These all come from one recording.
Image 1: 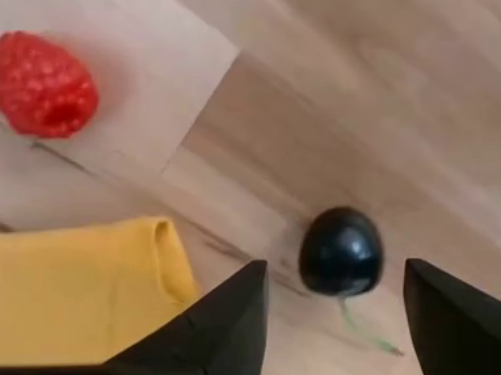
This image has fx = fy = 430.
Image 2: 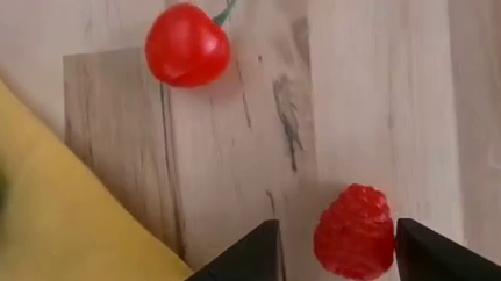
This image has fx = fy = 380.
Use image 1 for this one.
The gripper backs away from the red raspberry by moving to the right.
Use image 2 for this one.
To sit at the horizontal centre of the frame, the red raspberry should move left.
